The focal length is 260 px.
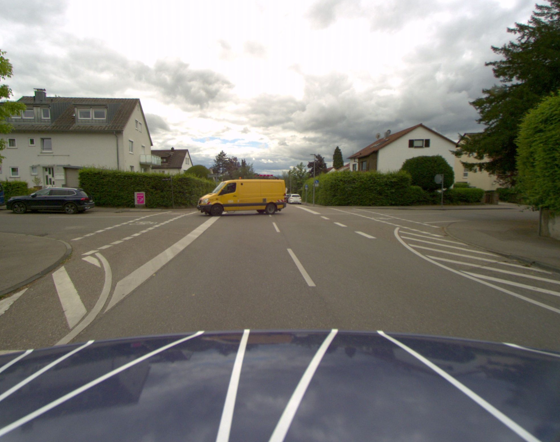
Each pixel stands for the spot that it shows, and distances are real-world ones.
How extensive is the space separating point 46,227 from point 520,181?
21.0 m

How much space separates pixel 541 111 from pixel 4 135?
679 inches

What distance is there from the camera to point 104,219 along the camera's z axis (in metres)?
14.0

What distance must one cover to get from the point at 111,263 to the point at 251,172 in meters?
57.7

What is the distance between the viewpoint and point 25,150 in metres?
21.7

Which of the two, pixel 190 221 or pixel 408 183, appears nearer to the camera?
pixel 190 221

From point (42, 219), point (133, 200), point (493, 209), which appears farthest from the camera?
point (493, 209)

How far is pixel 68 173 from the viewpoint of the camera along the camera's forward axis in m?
19.7

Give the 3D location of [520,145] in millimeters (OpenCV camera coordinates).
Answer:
(9120, -2951, 11068)

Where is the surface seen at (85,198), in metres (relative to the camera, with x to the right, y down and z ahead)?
(-12.57, -1.41, 15.24)

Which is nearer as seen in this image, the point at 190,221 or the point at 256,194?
the point at 190,221

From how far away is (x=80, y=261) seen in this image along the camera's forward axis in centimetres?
654

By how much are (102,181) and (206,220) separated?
34.6ft

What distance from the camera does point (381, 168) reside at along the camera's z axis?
1387 inches

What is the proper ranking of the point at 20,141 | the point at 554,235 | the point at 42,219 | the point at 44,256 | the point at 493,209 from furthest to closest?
the point at 493,209 > the point at 20,141 > the point at 42,219 > the point at 554,235 > the point at 44,256

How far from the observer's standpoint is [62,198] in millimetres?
14564

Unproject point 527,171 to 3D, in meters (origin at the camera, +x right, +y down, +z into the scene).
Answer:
(9.62, -2.01, 11.49)

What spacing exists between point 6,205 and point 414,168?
111 feet

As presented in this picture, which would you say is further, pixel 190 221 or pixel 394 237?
pixel 190 221

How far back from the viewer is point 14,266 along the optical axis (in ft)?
18.9

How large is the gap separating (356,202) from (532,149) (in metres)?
18.0

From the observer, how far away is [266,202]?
17265 mm

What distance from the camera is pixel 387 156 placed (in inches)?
1379
